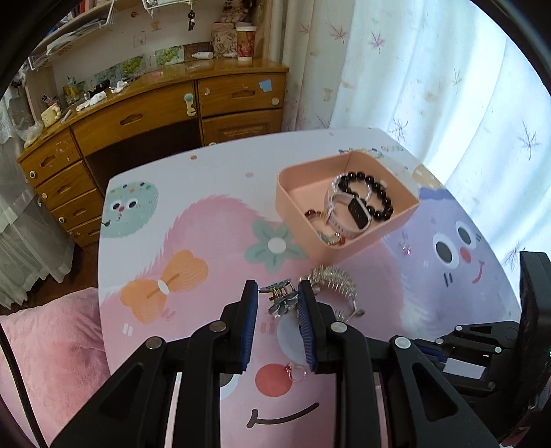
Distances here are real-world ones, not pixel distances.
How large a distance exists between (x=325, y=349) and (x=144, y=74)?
113.9 centimetres

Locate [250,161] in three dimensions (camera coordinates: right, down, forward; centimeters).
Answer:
(-4.0, -12.0, 33.8)

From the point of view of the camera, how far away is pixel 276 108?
0.75 meters

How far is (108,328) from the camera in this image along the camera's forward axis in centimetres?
16.5

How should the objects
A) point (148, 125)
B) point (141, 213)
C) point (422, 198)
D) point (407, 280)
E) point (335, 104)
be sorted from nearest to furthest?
point (407, 280), point (141, 213), point (422, 198), point (335, 104), point (148, 125)

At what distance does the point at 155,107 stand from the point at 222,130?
28.4cm

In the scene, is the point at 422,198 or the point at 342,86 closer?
the point at 422,198

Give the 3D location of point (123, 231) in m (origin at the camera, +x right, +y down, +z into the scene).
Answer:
(-0.209, -0.004, 0.240)

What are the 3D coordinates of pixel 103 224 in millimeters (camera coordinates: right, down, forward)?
(-255, -13, 241)

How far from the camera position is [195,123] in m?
0.68

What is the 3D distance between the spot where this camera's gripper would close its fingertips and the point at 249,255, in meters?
0.11

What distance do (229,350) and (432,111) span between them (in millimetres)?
544

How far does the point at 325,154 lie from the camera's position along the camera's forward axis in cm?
37.0

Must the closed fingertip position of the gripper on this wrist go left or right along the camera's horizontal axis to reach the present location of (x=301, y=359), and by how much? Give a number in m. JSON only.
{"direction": "right", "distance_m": 0.026}

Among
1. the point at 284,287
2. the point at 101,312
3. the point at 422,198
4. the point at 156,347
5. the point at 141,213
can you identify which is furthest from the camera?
the point at 422,198

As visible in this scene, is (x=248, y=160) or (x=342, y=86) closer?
(x=248, y=160)

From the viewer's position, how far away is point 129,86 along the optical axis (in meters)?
0.50

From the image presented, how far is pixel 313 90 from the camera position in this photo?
22.64 inches

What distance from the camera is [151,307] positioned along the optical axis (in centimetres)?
19.0

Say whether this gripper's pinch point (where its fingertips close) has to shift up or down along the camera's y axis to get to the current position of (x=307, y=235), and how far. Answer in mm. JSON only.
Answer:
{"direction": "up", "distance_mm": 33}

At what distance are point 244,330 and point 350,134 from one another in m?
0.49

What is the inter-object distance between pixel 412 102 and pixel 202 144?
2.420 feet

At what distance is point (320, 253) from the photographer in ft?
0.70

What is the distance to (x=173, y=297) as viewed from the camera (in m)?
0.20

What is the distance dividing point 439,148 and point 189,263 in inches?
21.35

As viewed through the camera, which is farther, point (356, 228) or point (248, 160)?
point (248, 160)

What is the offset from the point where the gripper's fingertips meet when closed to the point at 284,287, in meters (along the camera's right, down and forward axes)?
(0.007, -0.001, 0.001)
